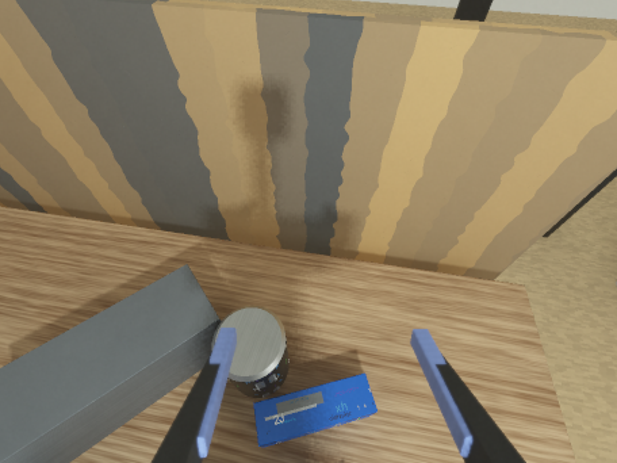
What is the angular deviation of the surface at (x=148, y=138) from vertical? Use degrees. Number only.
0
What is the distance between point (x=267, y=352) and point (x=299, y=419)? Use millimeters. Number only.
81
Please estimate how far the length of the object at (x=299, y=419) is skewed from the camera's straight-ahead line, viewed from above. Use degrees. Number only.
75
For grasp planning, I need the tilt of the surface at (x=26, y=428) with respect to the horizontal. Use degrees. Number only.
0
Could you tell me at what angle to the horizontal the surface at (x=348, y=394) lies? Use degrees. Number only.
0
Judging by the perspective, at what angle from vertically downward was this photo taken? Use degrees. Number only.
35
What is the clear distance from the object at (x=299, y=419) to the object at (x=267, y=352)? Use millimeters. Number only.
10
